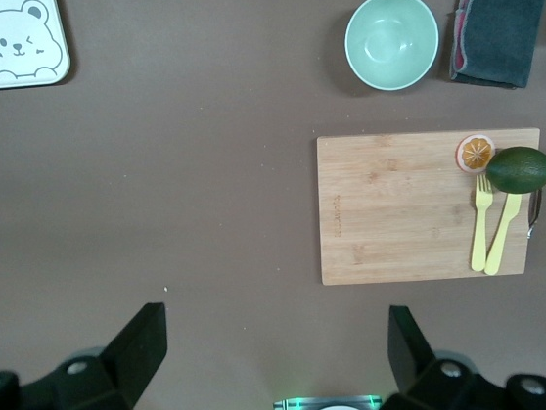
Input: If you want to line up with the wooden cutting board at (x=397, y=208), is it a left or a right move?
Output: Relative to my fingers, the wooden cutting board at (x=397, y=208) is on my right.
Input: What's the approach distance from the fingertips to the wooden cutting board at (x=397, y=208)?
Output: The remaining forward travel before the fingers are even with the wooden cutting board at (x=397, y=208) is 16.2 inches.
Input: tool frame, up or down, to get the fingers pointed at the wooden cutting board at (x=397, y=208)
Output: In gripper coordinates, the vertical direction toward the wooden cutting board at (x=397, y=208) is down.
